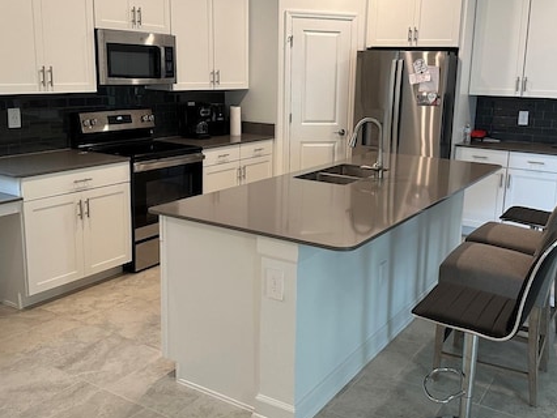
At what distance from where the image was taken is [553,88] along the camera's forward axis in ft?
15.8

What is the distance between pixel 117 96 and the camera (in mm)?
4582

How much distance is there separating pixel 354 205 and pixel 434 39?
2.92m

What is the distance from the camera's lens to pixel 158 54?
4.42 m

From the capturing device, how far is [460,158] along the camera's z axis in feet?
16.8

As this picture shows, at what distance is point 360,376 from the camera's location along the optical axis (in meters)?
2.96

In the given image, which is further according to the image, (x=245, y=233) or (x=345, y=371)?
(x=345, y=371)

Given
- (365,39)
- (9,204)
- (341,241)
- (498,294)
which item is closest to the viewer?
(341,241)

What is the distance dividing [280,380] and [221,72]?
3.30 m

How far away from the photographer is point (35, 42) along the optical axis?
12.0ft

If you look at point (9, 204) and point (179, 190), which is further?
point (179, 190)

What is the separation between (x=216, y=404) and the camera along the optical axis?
273 centimetres

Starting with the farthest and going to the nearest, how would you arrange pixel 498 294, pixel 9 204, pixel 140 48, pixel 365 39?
pixel 365 39, pixel 140 48, pixel 9 204, pixel 498 294

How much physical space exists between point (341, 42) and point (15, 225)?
320 cm

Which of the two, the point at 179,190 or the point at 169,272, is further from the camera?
the point at 179,190

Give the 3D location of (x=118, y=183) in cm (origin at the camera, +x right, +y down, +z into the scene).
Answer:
(-110, -18, 401)

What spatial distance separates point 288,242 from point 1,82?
2.30m

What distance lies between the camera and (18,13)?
3540mm

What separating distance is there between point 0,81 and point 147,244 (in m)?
1.50

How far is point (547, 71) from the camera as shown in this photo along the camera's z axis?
4812 mm

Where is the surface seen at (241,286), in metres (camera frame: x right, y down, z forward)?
(-0.16, 0.34, 2.56)

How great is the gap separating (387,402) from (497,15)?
12.2 ft

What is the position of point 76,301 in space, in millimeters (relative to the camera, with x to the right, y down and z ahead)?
(-1315, 597, 3880)
